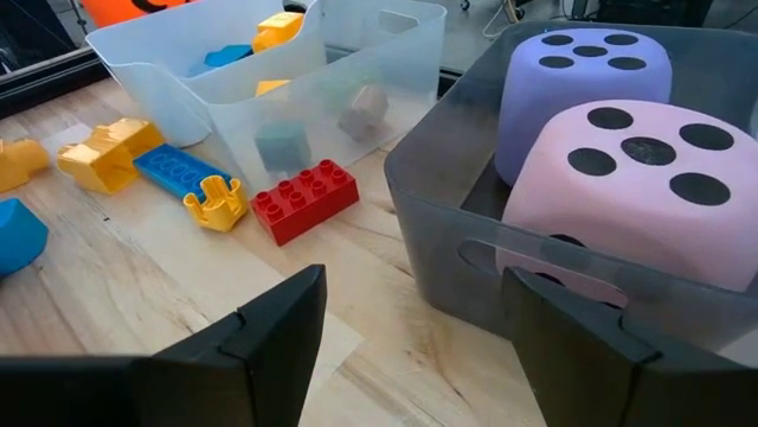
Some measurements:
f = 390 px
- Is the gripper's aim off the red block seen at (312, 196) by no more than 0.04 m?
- no
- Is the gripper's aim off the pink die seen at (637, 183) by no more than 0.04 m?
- no
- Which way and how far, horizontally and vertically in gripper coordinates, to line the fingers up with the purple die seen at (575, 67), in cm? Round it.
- right 9 cm / up 6 cm
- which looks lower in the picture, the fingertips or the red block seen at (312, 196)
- the fingertips
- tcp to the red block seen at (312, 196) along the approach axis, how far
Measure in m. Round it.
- 0.14 m
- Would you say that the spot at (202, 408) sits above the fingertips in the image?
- no
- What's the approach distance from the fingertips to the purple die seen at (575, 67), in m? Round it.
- 0.11 m
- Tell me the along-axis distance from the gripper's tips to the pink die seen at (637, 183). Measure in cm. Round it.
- 3 cm
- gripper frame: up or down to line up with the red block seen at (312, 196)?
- down
